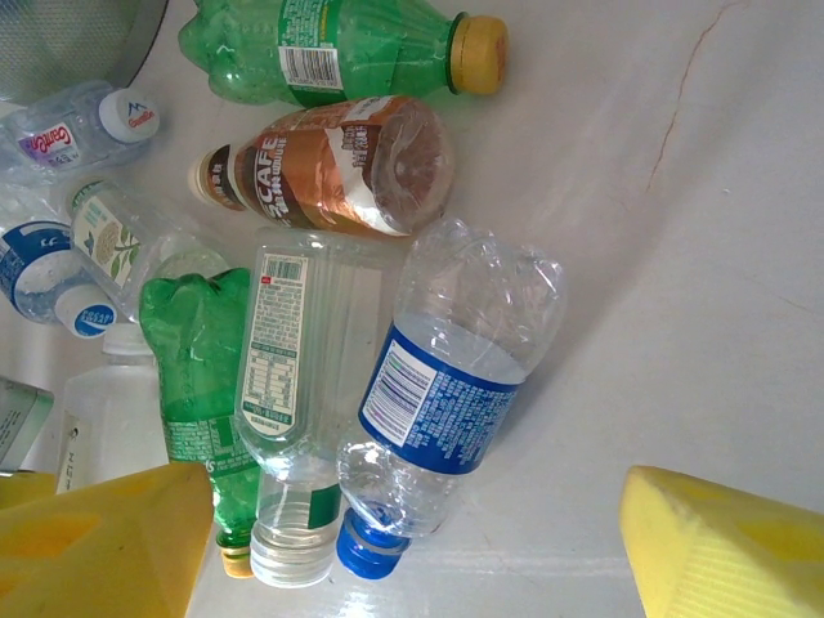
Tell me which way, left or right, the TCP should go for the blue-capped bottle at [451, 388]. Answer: Right
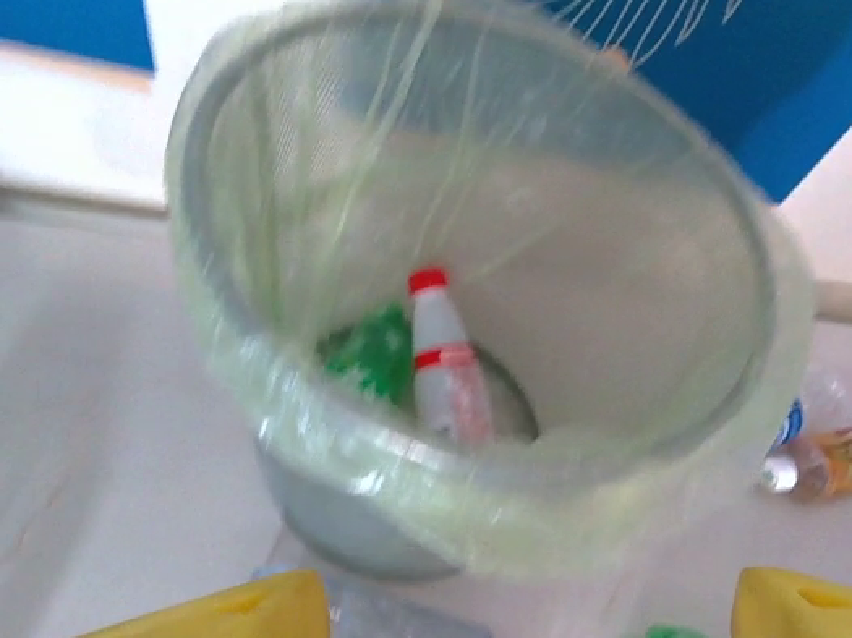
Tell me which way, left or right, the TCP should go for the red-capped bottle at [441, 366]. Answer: Left
